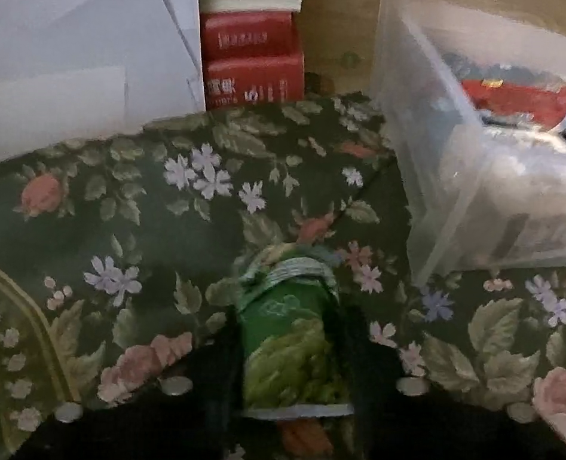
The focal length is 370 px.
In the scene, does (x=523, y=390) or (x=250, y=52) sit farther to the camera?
(x=250, y=52)

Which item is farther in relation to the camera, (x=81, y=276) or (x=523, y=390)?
(x=81, y=276)

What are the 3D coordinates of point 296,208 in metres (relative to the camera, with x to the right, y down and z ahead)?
(0.006, -0.010, 0.163)

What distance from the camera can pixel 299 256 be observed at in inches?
4.81

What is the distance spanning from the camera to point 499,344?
0.424 ft

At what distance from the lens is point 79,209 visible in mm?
142

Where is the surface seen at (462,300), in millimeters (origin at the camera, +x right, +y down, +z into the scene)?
(77, 31, 144)

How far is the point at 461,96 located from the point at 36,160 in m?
0.171

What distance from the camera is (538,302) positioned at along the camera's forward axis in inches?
5.46

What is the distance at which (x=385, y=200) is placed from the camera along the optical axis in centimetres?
17.8

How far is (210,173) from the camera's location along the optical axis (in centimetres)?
15.4

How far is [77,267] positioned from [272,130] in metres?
0.113

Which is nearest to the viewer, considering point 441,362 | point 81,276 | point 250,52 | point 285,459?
point 285,459

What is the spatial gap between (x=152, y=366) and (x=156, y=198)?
6.9 centimetres

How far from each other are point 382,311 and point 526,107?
123mm

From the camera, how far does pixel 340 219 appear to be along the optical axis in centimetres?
16.9

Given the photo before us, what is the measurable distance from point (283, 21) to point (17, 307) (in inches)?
7.83

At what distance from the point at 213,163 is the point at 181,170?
0.047ft

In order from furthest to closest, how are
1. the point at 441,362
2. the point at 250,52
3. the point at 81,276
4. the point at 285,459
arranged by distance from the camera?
the point at 250,52 > the point at 81,276 > the point at 441,362 > the point at 285,459

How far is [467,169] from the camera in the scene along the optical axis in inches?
4.19

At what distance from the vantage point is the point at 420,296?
14.6cm

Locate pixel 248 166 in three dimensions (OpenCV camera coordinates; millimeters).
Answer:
(-15, -28, 161)

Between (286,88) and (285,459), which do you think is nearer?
(285,459)
